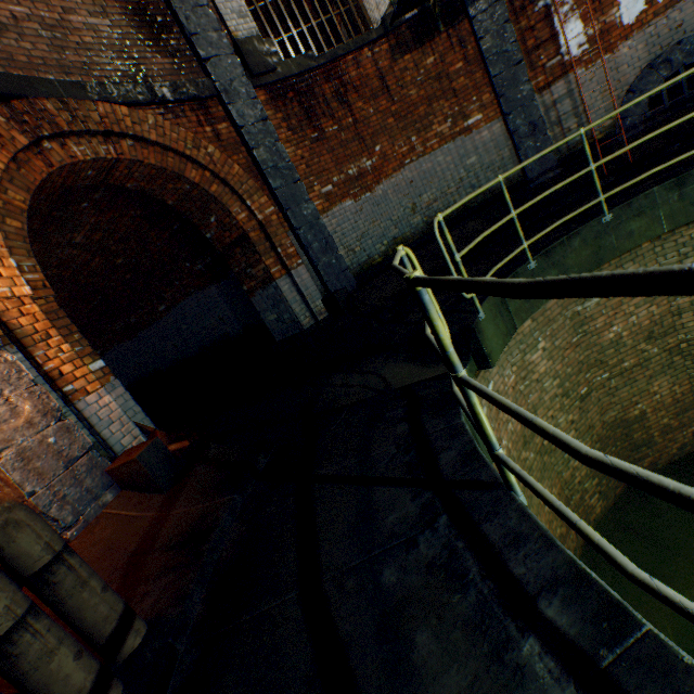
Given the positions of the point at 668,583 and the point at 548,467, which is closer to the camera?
the point at 548,467

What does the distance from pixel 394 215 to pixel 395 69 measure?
295 centimetres

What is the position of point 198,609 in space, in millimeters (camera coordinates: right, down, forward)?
(-909, 1615, 2131)

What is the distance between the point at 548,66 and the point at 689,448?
27.0 feet

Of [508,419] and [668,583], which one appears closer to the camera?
[508,419]

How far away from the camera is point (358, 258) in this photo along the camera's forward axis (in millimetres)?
7613

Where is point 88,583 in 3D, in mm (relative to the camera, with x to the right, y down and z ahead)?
(-1387, 1270, 1860)

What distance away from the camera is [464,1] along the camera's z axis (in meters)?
6.99

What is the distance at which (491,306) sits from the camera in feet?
14.6

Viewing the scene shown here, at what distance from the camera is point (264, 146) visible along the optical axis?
20.9ft

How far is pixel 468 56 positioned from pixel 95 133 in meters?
7.39

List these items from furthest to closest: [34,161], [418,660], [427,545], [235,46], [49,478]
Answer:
[235,46]
[34,161]
[49,478]
[427,545]
[418,660]

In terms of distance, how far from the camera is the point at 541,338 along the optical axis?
5504 millimetres

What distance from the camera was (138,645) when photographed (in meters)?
1.95

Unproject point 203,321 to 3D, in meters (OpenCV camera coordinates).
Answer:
(-3.77, -0.67, 9.10)

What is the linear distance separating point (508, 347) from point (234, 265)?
5.12 metres

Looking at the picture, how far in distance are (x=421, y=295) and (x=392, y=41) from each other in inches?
335

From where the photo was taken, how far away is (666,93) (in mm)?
6973

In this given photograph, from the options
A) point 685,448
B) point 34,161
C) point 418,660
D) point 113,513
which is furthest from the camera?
point 685,448

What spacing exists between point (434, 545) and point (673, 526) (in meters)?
8.70

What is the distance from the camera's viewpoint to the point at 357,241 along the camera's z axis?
759 centimetres

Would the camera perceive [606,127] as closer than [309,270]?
No

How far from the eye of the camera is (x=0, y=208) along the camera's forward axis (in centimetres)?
360
